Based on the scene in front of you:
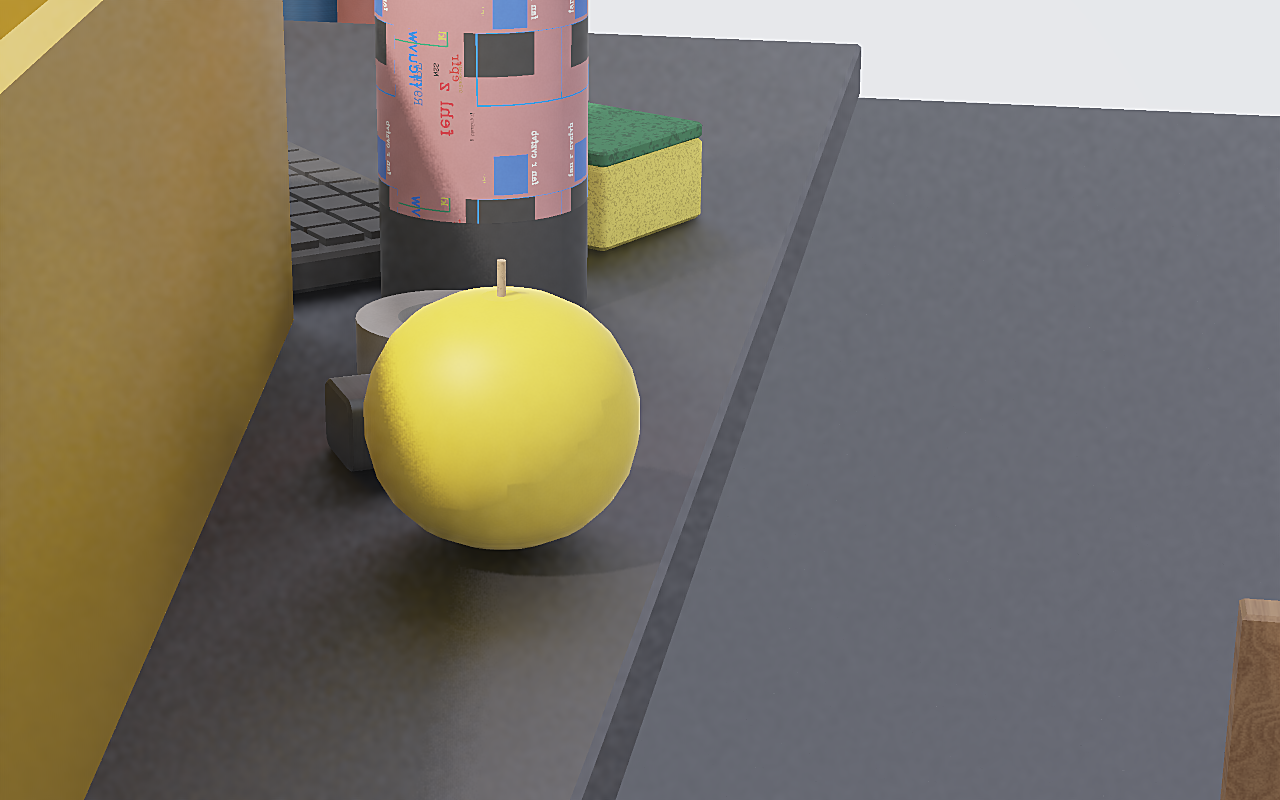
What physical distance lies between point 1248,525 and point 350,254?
89.20 inches

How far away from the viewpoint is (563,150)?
913mm

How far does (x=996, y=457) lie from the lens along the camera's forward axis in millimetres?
3275

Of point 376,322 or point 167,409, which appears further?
point 376,322

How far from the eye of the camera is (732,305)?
954 millimetres

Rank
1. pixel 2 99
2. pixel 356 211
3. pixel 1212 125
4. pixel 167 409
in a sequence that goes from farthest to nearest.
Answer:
pixel 1212 125, pixel 356 211, pixel 167 409, pixel 2 99

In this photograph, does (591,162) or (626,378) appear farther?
(591,162)

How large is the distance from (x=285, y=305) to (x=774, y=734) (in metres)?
1.684

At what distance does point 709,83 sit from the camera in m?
1.315

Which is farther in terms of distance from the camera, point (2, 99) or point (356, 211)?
point (356, 211)

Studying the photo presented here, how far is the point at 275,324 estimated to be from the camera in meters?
0.885

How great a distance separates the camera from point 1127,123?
504.6cm

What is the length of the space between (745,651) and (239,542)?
6.585ft

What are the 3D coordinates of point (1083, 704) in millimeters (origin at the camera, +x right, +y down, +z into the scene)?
(447, 307, 2605)

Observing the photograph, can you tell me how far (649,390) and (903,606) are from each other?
6.568 ft

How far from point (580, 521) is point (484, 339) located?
0.193 feet

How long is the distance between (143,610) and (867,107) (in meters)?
4.579

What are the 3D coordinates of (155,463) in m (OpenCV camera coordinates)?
(-0.126, 0.016, 0.670)

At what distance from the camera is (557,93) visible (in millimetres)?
904

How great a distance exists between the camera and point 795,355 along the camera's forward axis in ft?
11.994

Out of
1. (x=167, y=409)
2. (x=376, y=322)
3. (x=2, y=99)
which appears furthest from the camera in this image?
(x=376, y=322)

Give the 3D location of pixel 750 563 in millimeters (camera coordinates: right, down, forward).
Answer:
(126, 186, 2940)

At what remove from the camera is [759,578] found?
2.899 m
